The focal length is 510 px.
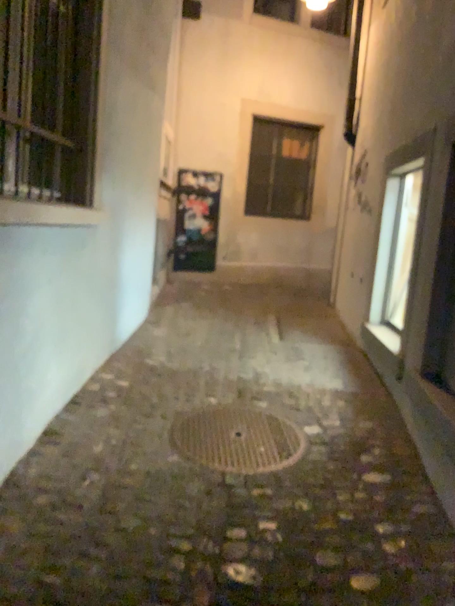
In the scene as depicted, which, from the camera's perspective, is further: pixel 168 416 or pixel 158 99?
pixel 158 99

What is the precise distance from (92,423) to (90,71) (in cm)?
195

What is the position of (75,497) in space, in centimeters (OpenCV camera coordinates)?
(-58, 78, 199)

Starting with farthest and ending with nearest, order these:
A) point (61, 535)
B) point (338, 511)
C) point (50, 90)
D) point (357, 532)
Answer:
point (50, 90) → point (338, 511) → point (357, 532) → point (61, 535)

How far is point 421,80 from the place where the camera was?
9.91 ft

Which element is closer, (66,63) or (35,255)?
(35,255)

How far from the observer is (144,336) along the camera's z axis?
4.09 m

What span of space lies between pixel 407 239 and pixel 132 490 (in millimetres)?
2201

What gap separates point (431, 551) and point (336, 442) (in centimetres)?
83

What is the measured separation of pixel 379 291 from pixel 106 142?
224 cm

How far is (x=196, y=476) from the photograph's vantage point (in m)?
2.25

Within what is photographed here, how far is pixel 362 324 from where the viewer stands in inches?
170

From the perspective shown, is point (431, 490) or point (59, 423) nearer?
point (431, 490)

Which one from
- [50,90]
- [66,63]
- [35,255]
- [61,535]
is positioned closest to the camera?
[61,535]

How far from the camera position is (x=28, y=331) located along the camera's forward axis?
2283 millimetres

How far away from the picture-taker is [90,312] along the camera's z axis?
314 centimetres

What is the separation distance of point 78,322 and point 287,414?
130cm

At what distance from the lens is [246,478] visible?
7.37 feet

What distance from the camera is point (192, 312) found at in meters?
4.92

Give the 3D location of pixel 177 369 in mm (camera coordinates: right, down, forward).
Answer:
(-330, 493, 3465)

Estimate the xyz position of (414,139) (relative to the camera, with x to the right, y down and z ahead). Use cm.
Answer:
(113, -95, 309)

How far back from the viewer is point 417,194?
2.96 metres

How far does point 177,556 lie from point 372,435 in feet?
4.37
